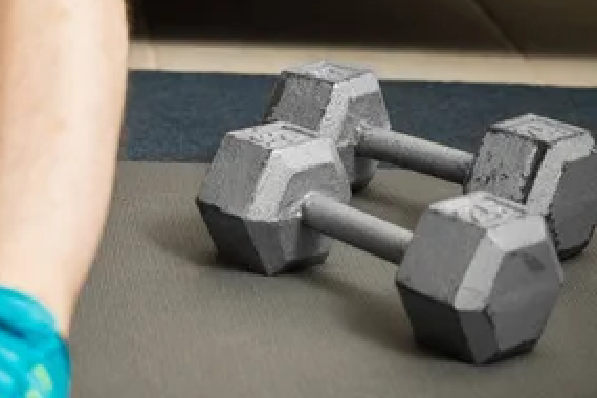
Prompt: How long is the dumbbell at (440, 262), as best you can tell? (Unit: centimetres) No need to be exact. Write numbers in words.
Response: twenty-seven centimetres

